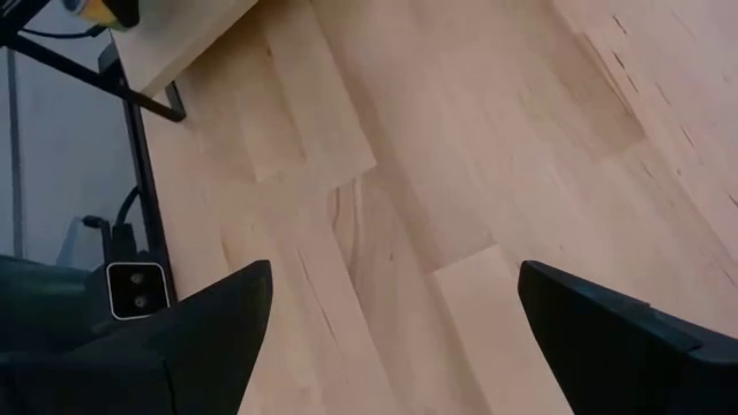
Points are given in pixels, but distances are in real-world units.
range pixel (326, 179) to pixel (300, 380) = 5 inches
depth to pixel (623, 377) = 3 inches
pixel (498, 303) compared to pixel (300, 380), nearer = pixel (498, 303)
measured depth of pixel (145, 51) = 12 inches
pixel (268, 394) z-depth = 10 inches
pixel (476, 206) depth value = 9 inches
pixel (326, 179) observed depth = 10 inches
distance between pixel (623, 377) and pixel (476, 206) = 6 inches
